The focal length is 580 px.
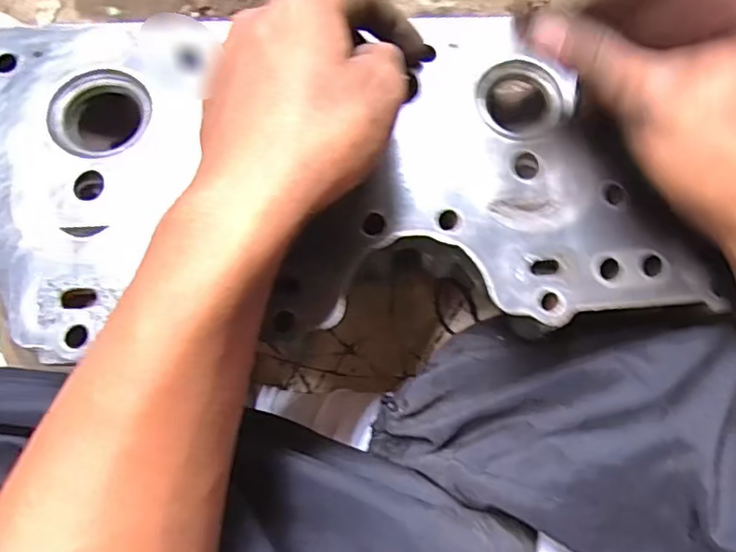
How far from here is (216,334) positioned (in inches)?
8.00

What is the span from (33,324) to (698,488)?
11.77 inches

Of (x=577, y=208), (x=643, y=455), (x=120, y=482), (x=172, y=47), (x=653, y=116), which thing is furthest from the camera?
(x=172, y=47)

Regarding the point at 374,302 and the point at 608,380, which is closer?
the point at 608,380

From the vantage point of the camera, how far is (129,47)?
0.306 m

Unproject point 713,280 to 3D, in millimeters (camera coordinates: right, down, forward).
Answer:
(169, 2, 266)

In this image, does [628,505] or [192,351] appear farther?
[628,505]

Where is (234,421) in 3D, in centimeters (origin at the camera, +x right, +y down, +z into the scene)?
(-5.1, 5.6, 22.9)

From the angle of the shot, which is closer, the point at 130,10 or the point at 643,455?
the point at 643,455

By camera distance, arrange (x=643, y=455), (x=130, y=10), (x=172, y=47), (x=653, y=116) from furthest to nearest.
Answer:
1. (x=130, y=10)
2. (x=172, y=47)
3. (x=643, y=455)
4. (x=653, y=116)

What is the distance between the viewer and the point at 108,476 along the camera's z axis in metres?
0.195

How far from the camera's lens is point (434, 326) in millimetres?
428

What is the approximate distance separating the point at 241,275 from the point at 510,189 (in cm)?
14.8

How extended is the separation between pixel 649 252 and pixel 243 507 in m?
0.227

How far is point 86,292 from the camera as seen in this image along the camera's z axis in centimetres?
27.2

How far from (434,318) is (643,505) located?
0.662ft

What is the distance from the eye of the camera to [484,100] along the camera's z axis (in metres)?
0.301

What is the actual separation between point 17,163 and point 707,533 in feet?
1.157

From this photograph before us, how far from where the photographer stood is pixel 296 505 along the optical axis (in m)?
0.285

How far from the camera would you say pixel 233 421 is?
228mm

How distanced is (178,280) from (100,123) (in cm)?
15.0

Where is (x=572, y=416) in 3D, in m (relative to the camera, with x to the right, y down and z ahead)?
(0.114, 0.078, 0.310)

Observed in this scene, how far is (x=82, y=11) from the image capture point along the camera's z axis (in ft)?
1.337
